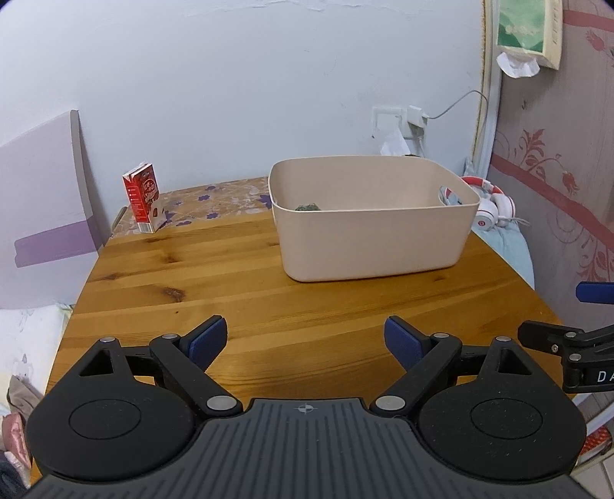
Given pixel [304, 213] and pixel [283, 293], return the one closer to the camera. Format: JSON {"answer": "pixel [304, 213]"}
Order pixel [125, 358] and pixel [297, 146] by distance to the camera: which is closest? Format: JSON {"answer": "pixel [125, 358]"}
Please report the distance between the lens and pixel [235, 233]. (in meters) Format: JSON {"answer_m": 0.518}
